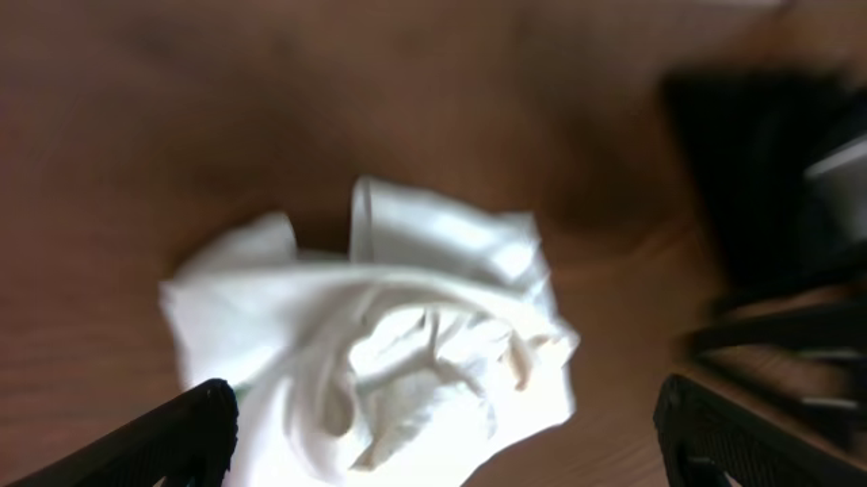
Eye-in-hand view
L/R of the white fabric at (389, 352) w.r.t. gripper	Left
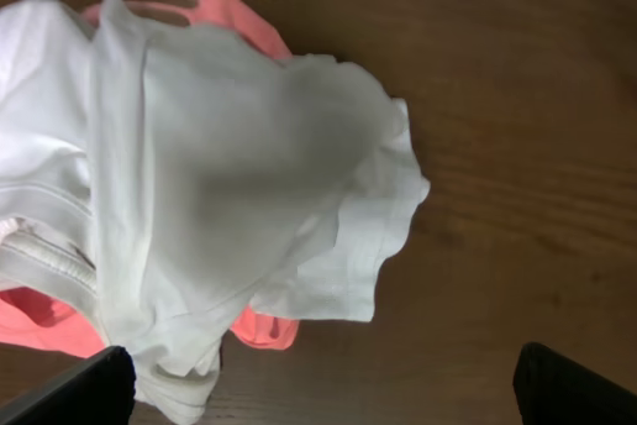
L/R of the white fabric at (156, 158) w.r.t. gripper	Left
